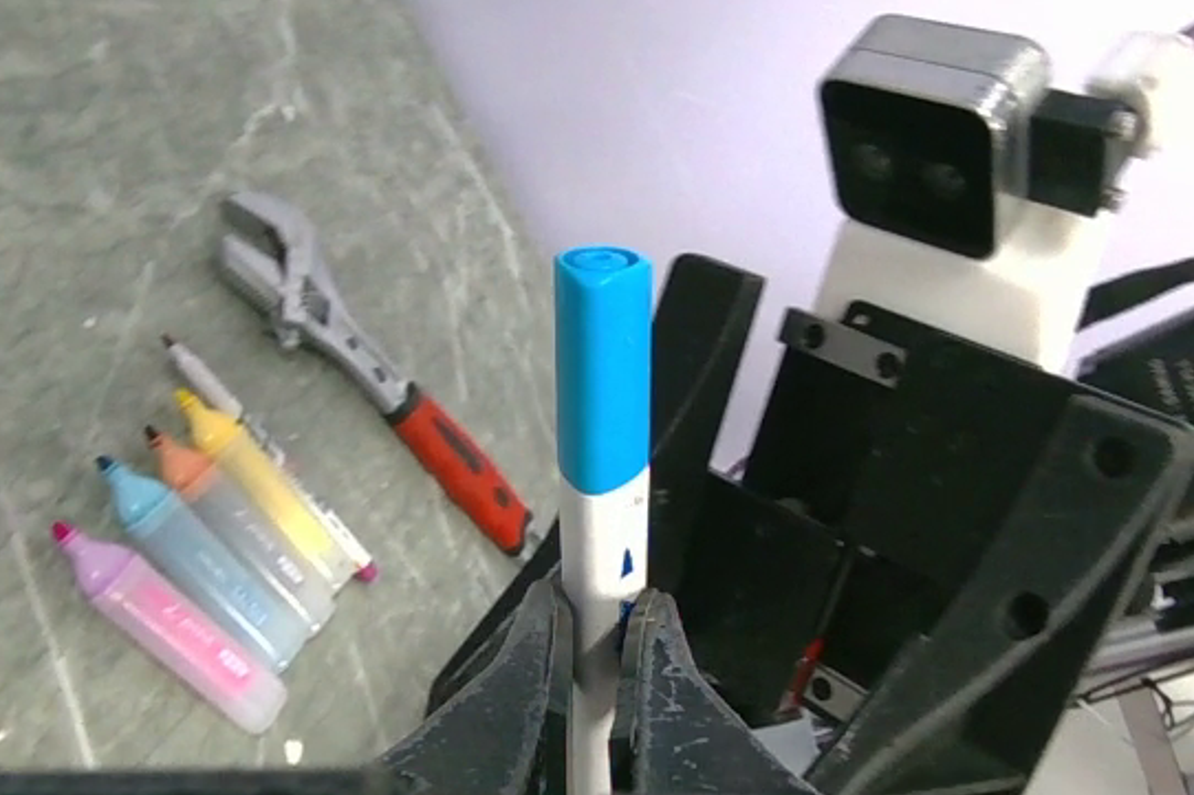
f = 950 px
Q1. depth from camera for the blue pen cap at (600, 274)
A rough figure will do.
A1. Roughly 4 inches.

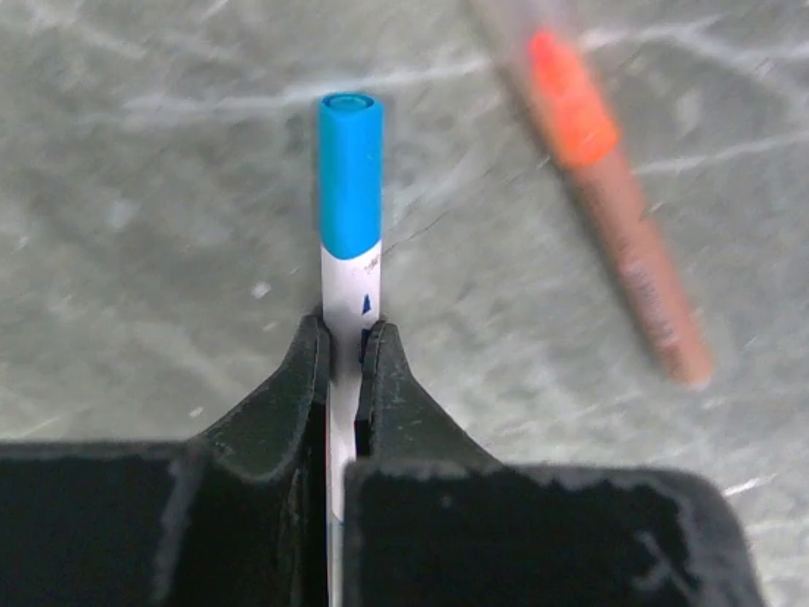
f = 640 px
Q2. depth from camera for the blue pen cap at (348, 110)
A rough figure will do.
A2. Roughly 4 inches.

